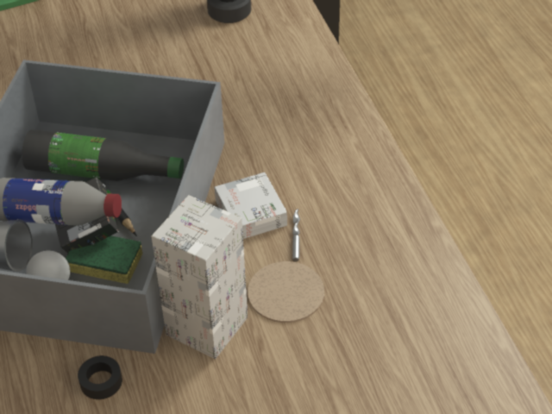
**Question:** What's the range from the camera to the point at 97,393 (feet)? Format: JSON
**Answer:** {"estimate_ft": 4.4}

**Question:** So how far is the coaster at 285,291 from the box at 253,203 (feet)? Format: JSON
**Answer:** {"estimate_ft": 0.5}

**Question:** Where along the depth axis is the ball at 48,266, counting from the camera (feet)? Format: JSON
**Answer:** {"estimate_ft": 4.7}

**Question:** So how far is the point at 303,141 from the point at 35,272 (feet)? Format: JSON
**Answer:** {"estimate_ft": 1.5}

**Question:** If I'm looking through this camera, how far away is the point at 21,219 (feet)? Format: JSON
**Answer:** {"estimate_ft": 4.7}

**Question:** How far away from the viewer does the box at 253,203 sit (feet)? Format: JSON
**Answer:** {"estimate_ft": 5.1}

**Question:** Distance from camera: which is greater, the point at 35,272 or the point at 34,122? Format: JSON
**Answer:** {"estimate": "point at 34,122"}

